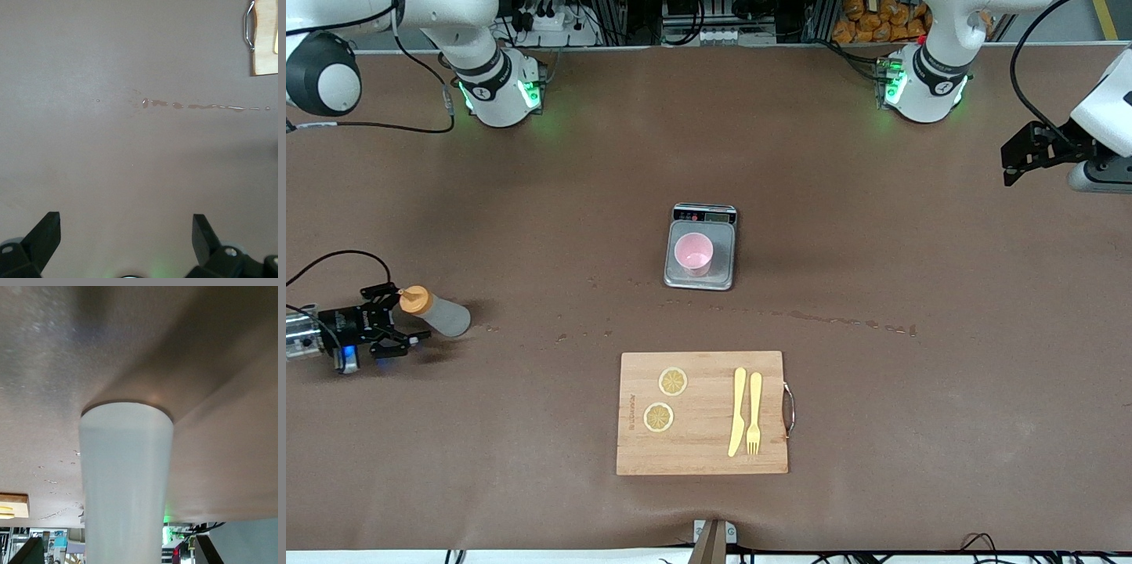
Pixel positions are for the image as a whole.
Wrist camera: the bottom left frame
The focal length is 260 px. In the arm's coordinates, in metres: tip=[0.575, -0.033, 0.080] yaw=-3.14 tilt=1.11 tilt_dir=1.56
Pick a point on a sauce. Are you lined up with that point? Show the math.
Sauce: at (126, 484)
Going straight down, the gripper lands at: (120, 539)
Error right in the image ~ 0.003 m
Error up in the image ~ 0.013 m
Image right, in the arm's axes = (cos(yaw), sin(yaw)) = (cos(-3.14), sin(-3.14)) = (-1.000, -0.002)
Image up, in the arm's axes = (-sin(yaw), cos(yaw)) = (0.002, -1.000)
Move = error right * image right + error up * image up = 0.003 * (-1.000, -0.002) + 0.013 * (0.002, -1.000) = (-0.003, -0.013) m
New position = tip + move = (0.575, -0.033) + (-0.003, -0.013) = (0.572, -0.046) m
Length of the move = sqrt((-0.003)**2 + (-0.013)**2) = 0.013 m
Lined up (within 0.02 m)? 0.013 < 0.02, so yes
